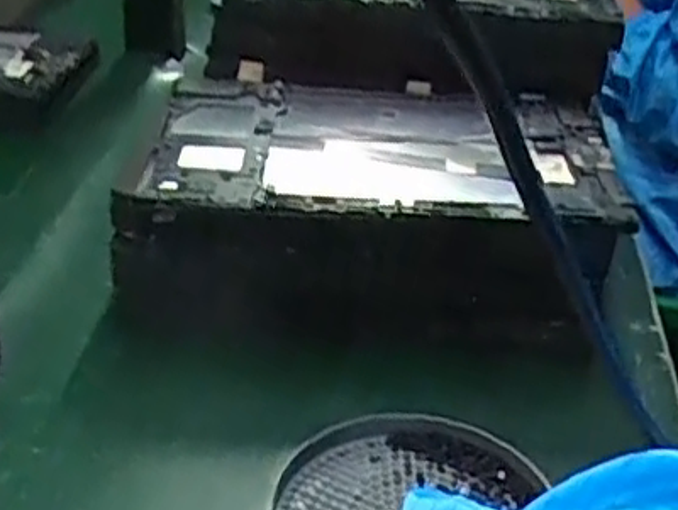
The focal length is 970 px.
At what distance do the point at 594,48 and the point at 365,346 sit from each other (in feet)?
0.72

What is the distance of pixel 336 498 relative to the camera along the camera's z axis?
391 millimetres

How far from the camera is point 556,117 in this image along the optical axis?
515 mm

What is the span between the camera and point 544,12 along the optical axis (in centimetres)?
55.2

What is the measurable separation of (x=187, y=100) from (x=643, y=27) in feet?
1.32

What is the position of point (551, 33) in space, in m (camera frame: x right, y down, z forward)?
(0.119, -0.125, 0.539)

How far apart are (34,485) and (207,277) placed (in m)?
0.12

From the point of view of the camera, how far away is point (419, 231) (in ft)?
1.50

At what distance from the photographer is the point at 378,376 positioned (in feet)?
1.56

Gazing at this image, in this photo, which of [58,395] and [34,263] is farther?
[34,263]

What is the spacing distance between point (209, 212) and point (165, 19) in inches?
13.99

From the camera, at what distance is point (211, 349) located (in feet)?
1.55

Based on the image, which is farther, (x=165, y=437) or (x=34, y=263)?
(x=34, y=263)

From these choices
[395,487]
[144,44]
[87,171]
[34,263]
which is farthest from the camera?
[144,44]

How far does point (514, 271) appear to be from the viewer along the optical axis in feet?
1.52

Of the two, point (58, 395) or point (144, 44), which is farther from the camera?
point (144, 44)

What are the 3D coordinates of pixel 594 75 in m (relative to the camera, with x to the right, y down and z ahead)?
(0.145, -0.102, 0.547)

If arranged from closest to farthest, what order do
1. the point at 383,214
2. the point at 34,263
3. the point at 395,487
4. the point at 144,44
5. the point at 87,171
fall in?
1. the point at 395,487
2. the point at 383,214
3. the point at 34,263
4. the point at 87,171
5. the point at 144,44

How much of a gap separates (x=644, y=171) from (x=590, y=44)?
12.09 inches

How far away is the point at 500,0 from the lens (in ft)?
1.84

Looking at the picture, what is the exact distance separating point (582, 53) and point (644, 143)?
283 millimetres

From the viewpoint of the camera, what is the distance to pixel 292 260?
45.9cm

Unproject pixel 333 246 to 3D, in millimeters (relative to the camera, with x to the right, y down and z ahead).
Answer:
(-3, -4, 455)
